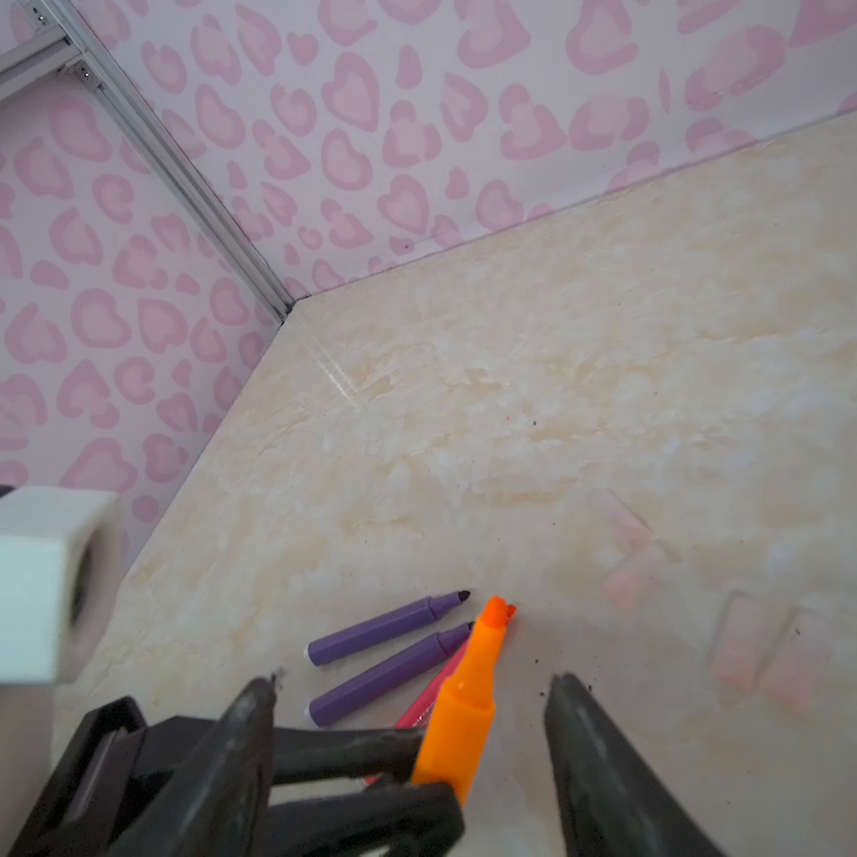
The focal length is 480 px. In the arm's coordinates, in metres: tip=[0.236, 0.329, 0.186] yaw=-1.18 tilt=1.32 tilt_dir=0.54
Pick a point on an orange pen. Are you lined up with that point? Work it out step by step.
Orange pen: pixel (465, 709)
Going straight down, the gripper lands at: (622, 845)
Gap right in the image ≈ -0.002 m
Gap up in the image ≈ 0.009 m
Image right, in the arm's axes = (cos(yaw), sin(yaw)) = (cos(-1.18), sin(-1.18)) = (0.381, -0.925)
Image up, in the arm's axes = (-sin(yaw), cos(yaw)) = (0.925, 0.381)
Move = gap right * image right + gap up * image up = -0.002 * (0.381, -0.925) + 0.009 * (0.925, 0.381) = (0.008, 0.005) m
Goal = tip + move = (0.236, 0.329) + (0.008, 0.005) = (0.244, 0.334) m
Distance to move = sqrt(0.008^2 + 0.005^2) = 0.009 m
Lined up (within 0.02 m)? 0.009 < 0.02, so yes
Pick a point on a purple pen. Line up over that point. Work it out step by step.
Purple pen: pixel (423, 611)
Going straight down, the gripper lands at: (622, 845)
Gap right in the image ≈ -0.082 m
Gap up in the image ≈ 0.113 m
Image right, in the arm's axes = (cos(yaw), sin(yaw)) = (cos(-1.18), sin(-1.18)) = (0.381, -0.925)
Image up, in the arm's axes = (-sin(yaw), cos(yaw)) = (0.925, 0.381)
Move = gap right * image right + gap up * image up = -0.082 * (0.381, -0.925) + 0.113 * (0.925, 0.381) = (0.073, 0.119) m
Goal = tip + move = (0.236, 0.329) + (0.073, 0.119) = (0.309, 0.448) m
Distance to move = sqrt(0.073^2 + 0.119^2) = 0.140 m
Lined up before the move (within 0.02 m)? 0.140 >= 0.02, so no
